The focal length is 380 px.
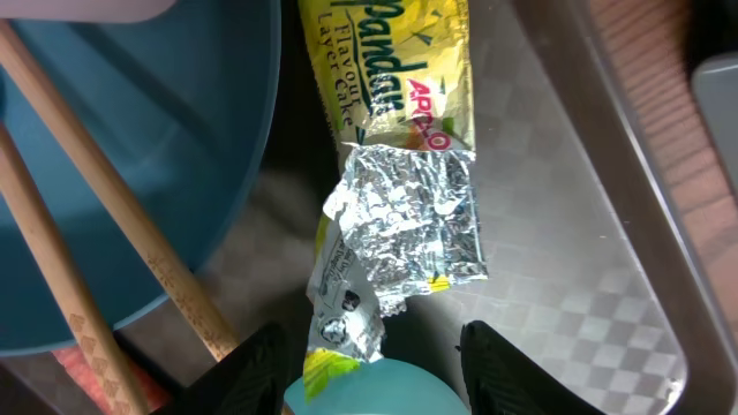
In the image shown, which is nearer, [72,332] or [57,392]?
[72,332]

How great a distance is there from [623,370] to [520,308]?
62mm

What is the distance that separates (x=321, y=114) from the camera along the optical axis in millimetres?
143

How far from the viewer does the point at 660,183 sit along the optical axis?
149 mm

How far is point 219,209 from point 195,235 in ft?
0.04

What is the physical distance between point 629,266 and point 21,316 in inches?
9.12

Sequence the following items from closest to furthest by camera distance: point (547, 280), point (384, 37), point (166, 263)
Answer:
point (166, 263)
point (384, 37)
point (547, 280)

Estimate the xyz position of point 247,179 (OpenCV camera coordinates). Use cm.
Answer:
(-3.4, -0.8, 10.3)

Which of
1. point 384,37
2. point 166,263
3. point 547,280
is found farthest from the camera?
point 547,280

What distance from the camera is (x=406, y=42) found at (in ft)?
0.41

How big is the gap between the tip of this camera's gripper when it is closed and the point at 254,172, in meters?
0.05

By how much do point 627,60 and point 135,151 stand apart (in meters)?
0.19

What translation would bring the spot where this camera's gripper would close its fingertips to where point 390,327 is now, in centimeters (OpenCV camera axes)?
(0.9, 2.0, 7.4)

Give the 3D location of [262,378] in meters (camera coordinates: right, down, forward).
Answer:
(-0.022, 0.035, 0.076)

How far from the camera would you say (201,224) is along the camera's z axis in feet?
0.40

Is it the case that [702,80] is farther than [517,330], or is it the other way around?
[517,330]

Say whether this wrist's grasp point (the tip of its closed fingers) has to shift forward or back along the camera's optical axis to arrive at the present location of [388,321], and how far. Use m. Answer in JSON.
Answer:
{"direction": "forward", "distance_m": 0.072}

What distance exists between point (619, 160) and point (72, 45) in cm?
20.5

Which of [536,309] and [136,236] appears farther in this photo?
[536,309]

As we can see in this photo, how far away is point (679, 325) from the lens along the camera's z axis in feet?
0.54

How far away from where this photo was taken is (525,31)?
133 millimetres

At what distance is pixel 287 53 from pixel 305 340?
0.12m

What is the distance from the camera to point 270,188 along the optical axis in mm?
152

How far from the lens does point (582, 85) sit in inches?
5.26

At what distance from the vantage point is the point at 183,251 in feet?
0.38

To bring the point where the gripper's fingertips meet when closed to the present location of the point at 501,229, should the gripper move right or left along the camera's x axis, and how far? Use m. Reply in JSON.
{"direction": "right", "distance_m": 0.055}

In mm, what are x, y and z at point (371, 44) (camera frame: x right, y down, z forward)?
(0, -55, 125)
